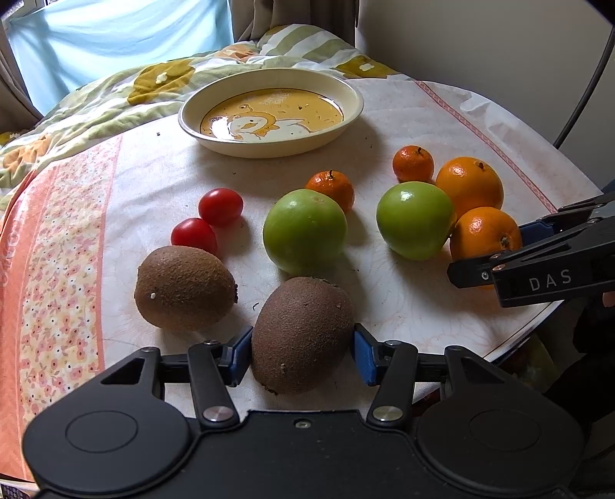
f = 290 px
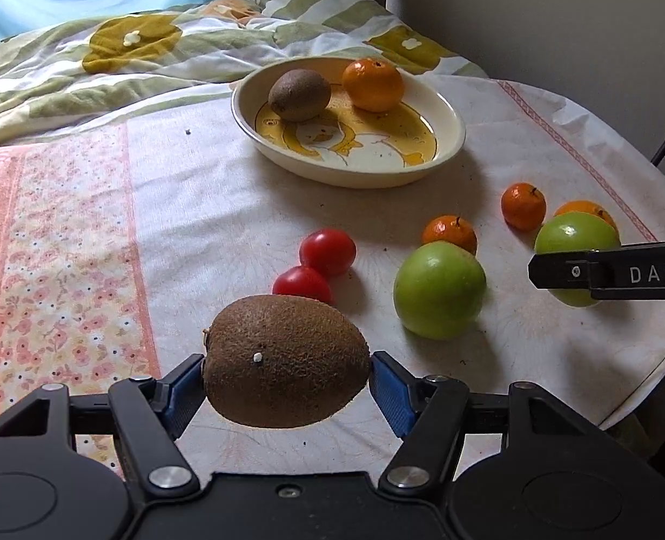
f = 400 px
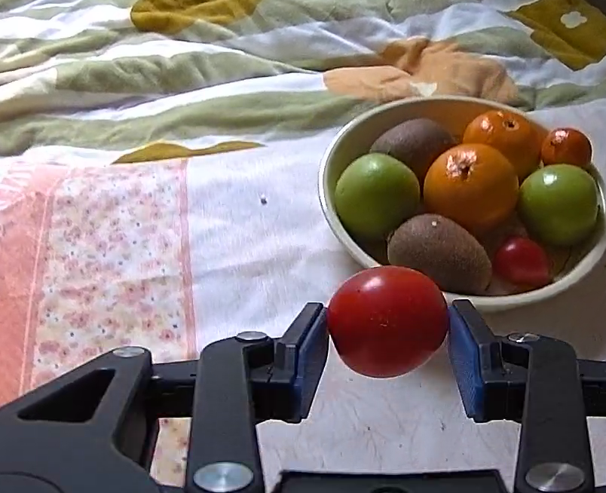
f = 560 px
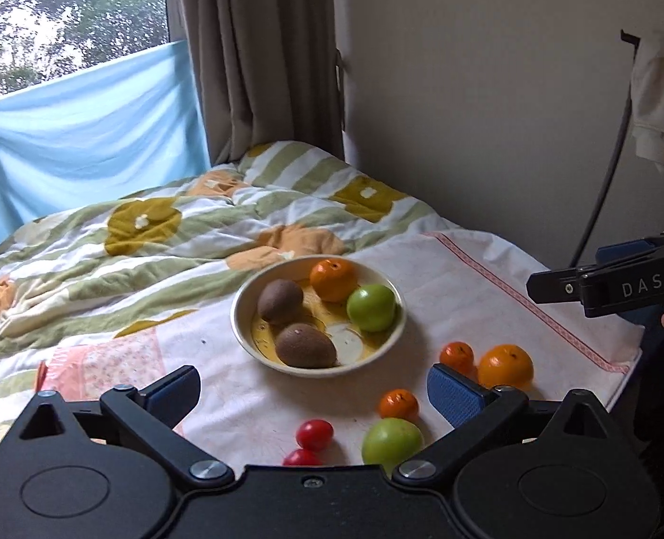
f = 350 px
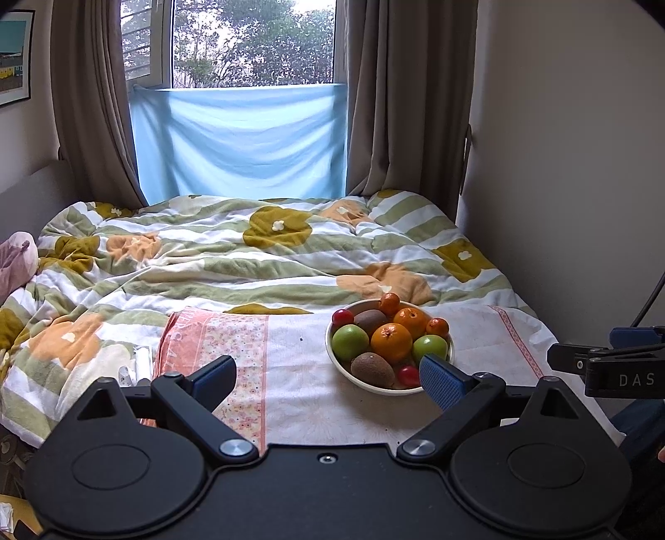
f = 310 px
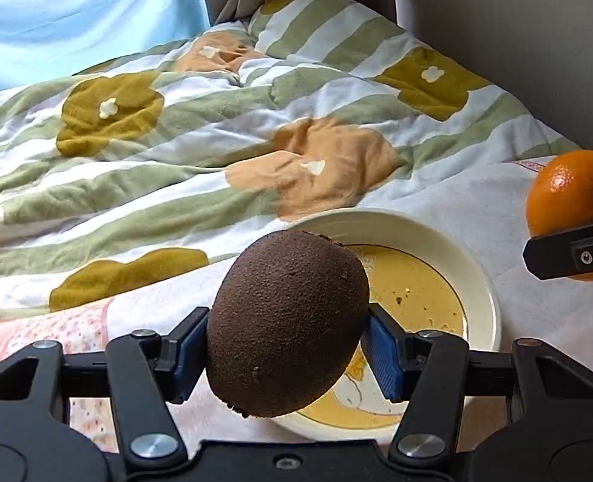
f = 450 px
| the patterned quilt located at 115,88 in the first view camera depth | 737 mm |
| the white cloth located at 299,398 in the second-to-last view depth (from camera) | 401 mm |
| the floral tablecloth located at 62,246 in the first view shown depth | 201 mm |
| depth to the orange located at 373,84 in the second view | 329 mm |
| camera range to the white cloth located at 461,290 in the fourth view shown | 463 mm |
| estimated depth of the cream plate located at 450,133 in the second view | 322 mm |
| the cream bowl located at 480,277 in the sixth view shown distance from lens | 313 mm |
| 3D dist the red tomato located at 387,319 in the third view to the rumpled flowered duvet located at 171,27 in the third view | 878 mm |
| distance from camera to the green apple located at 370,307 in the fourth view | 375 mm |
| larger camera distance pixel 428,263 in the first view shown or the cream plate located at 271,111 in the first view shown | the cream plate located at 271,111 in the first view shown |
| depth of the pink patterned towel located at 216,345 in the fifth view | 471 mm |
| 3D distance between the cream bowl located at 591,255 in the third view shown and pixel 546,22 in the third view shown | 764 mm |
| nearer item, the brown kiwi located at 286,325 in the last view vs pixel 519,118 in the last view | the brown kiwi located at 286,325 in the last view |
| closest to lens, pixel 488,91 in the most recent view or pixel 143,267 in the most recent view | pixel 143,267 in the most recent view |
